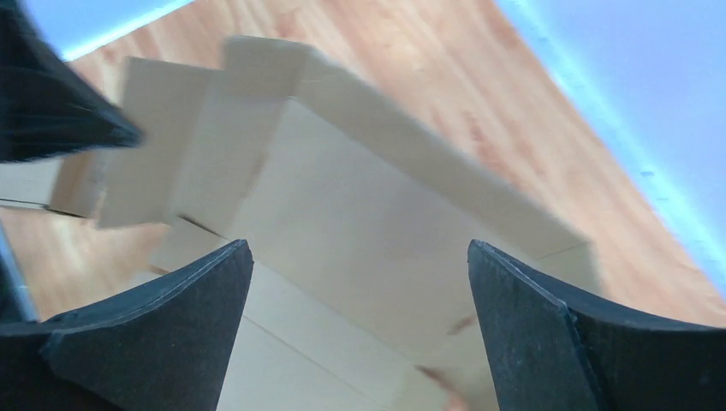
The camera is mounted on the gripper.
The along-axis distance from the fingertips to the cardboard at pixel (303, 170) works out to 15.9 centimeters.
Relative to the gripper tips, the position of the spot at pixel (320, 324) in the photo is lower.
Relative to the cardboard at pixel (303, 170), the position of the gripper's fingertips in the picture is lower.
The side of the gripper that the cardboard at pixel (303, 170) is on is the left.
